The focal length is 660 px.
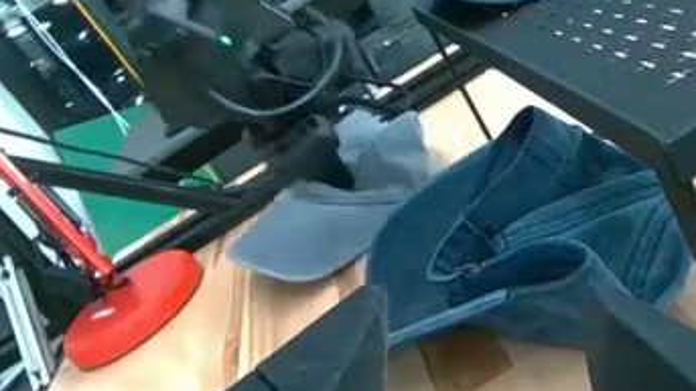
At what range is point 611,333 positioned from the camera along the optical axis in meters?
0.086

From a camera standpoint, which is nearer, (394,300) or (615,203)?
(615,203)

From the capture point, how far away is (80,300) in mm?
754

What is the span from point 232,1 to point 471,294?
0.286 m

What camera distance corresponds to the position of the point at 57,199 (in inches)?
27.25

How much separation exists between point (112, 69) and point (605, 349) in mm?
4187

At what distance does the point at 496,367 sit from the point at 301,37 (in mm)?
301

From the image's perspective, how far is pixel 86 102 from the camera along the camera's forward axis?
393.1 centimetres

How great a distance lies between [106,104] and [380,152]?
369.1 centimetres

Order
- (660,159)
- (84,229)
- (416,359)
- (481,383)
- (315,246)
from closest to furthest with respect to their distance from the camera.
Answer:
(660,159), (481,383), (416,359), (315,246), (84,229)

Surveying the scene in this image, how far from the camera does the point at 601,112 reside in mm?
164

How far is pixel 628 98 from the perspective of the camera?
6.22 inches

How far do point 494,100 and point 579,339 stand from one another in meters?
0.381

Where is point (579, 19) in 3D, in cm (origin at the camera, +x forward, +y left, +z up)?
(22.5, -8.3, 6.3)

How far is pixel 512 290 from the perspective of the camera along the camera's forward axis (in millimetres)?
292

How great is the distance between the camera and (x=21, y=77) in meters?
3.778

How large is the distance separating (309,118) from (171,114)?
0.312 ft

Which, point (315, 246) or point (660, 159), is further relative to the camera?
point (315, 246)

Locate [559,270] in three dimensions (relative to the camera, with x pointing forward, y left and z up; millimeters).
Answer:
(293, -98, -35)

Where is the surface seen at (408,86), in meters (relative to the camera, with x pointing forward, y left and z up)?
(0.808, -0.078, 0.135)

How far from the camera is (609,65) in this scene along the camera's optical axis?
0.179 meters

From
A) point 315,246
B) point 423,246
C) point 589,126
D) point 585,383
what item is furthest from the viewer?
point 315,246

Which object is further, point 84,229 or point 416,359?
point 84,229
